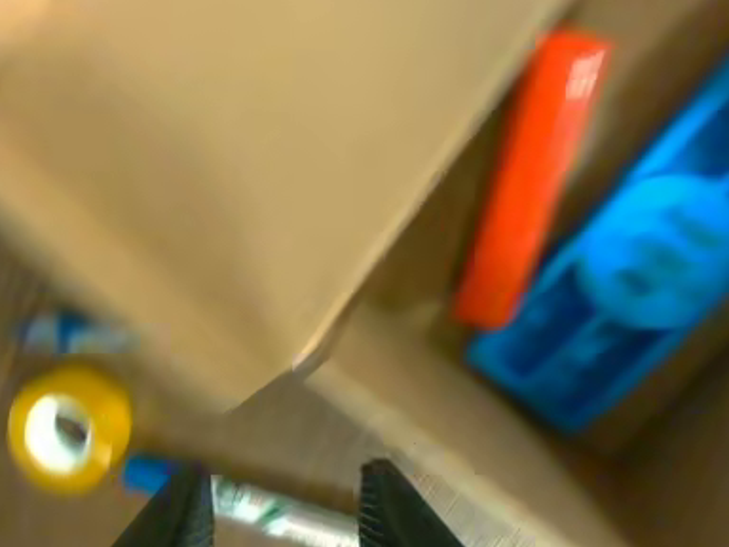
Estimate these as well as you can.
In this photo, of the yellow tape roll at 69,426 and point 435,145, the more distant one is the yellow tape roll at 69,426.
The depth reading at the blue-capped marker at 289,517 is 27.6 cm.
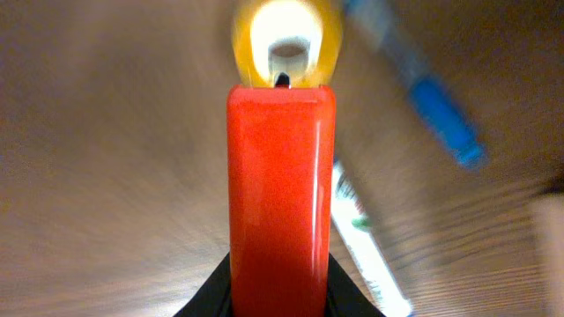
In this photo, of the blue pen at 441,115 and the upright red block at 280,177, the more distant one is the blue pen.
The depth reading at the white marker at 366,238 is 15.7 cm.
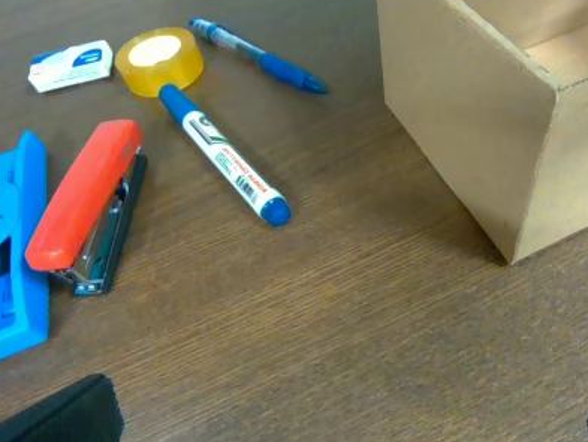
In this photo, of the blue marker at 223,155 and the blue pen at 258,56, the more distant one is the blue pen.
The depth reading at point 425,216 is 24.3 cm.
